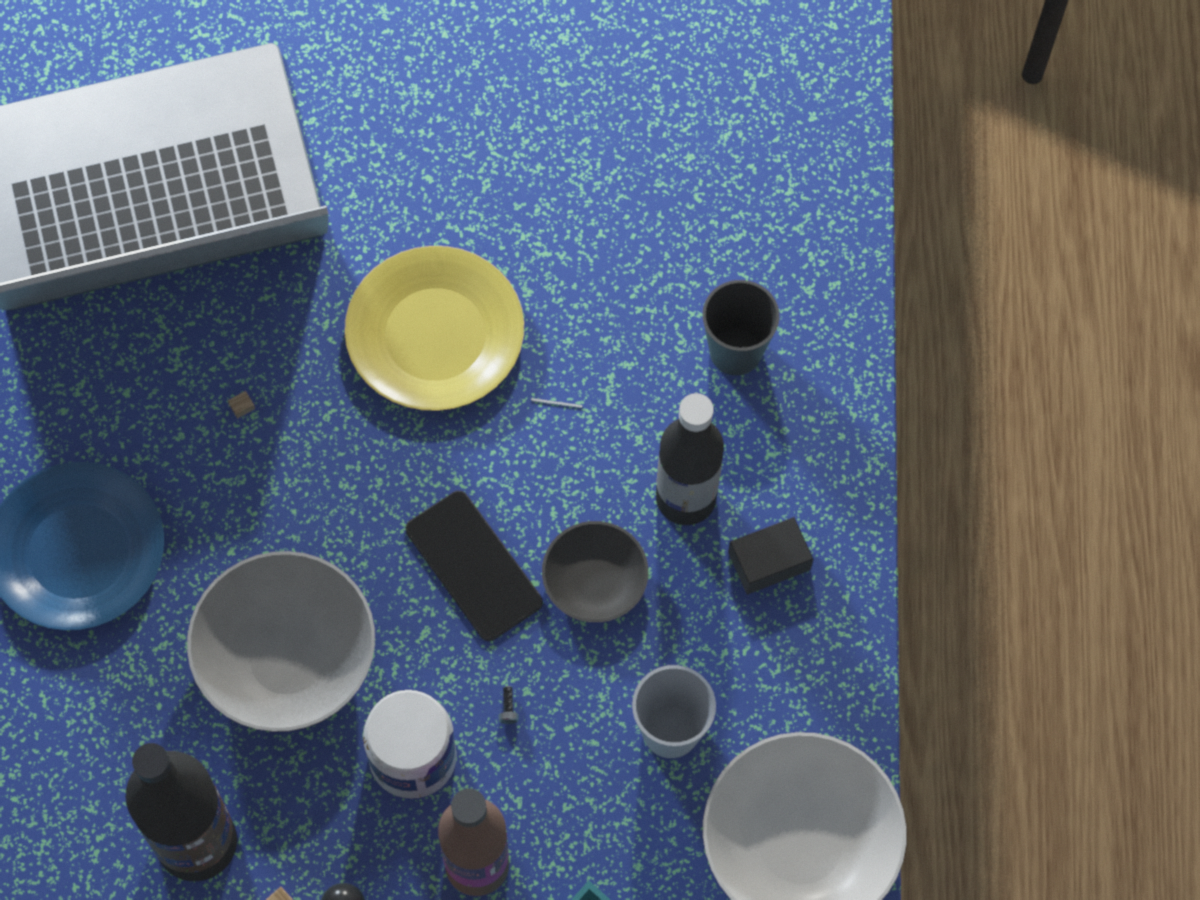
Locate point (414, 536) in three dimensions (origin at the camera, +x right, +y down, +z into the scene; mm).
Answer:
(-180, 84, 2642)

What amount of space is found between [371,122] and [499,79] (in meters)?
0.141

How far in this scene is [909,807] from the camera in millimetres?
3185

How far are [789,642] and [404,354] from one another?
47.9 centimetres

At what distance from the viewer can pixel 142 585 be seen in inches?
102.71

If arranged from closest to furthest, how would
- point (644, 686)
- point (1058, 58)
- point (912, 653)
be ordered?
point (644, 686), point (912, 653), point (1058, 58)

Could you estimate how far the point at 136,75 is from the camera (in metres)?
2.814

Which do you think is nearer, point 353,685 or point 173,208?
point 353,685

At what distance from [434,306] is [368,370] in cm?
9.9

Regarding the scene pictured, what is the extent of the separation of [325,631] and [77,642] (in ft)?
0.779

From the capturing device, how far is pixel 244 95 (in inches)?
110.53

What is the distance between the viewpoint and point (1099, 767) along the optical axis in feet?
10.514

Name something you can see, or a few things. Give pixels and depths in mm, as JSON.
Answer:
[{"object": "cup", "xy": [673, 709], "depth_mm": 2588}, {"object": "plate", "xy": [434, 327], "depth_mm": 2726}]

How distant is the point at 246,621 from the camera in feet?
8.554

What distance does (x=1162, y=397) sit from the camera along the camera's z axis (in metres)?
3.373

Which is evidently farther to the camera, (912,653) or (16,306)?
(912,653)

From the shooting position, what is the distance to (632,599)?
2.613 m

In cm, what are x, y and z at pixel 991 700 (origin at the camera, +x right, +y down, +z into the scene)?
(46.4, 29.7, 323.2)
